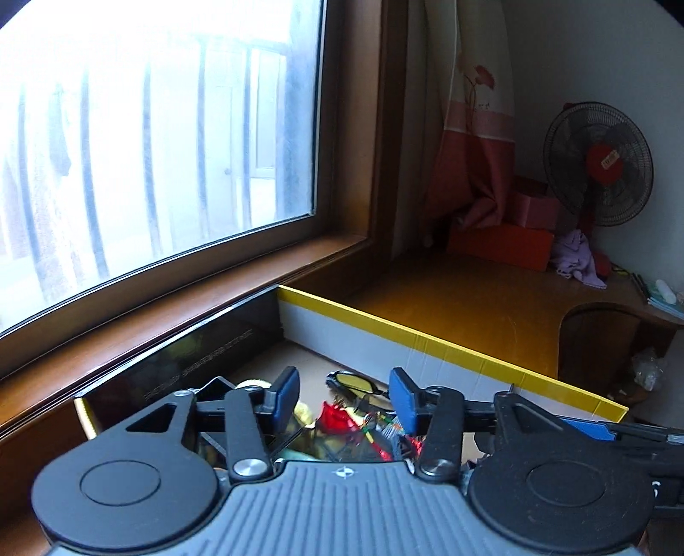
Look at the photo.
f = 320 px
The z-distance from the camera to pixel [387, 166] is 66 cm.
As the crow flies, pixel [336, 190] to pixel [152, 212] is 40 cm.
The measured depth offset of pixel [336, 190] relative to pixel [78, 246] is 35 cm.
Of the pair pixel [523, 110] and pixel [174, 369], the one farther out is pixel [523, 110].
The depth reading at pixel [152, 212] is 43 cm.
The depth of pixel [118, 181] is 37 cm.
